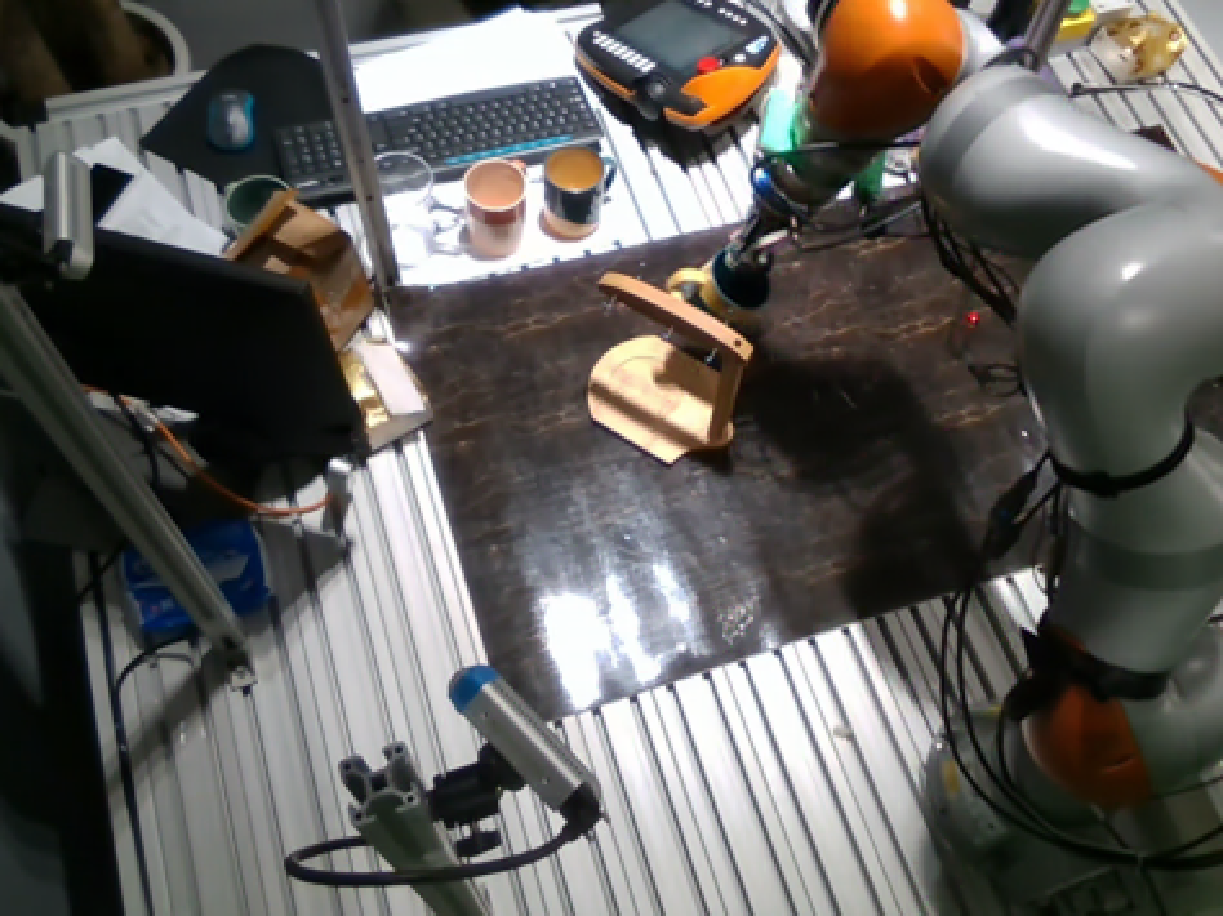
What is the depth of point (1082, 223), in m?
0.90
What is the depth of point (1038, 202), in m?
0.90
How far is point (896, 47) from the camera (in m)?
1.02
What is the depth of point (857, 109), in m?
1.09
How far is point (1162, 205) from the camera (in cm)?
82.0
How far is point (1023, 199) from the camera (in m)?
0.91
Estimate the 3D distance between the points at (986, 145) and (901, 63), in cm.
16.3
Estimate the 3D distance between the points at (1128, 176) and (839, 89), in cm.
31.4
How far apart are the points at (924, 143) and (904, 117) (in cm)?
13.0
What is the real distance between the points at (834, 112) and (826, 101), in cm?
1.2
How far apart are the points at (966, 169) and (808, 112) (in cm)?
26.9
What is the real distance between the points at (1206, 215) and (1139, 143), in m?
0.11
